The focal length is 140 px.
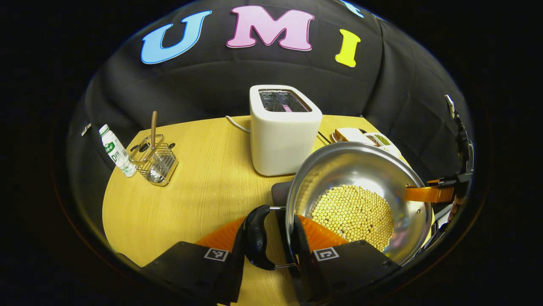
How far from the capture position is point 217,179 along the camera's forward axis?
29.6 cm

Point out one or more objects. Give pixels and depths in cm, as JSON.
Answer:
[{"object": "black handle", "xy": [256, 238], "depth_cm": 10.1}, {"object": "white toaster", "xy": [283, 127], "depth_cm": 20.5}, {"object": "steel pot", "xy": [360, 187], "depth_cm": 21.8}]

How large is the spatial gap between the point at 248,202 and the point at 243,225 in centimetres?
14.5

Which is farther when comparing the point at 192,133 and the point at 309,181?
the point at 192,133

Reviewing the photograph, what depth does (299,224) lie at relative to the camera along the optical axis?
0.11 metres

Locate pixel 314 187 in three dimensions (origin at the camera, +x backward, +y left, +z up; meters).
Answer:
(-0.199, -0.068, -0.056)

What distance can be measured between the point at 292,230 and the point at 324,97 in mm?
742

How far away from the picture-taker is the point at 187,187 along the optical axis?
0.27 meters

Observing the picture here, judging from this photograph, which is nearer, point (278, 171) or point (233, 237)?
point (233, 237)

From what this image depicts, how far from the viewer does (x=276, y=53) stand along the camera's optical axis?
1.376 feet

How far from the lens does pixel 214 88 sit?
0.48 meters

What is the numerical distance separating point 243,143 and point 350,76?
2.403ft

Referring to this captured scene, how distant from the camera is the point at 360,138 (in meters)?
0.33

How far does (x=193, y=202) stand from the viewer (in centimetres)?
24.4

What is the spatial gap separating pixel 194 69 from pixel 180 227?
60.8 centimetres

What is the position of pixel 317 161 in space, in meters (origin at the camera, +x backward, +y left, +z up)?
(-0.181, -0.064, -0.009)

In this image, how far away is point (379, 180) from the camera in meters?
0.21

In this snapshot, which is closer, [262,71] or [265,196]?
[265,196]
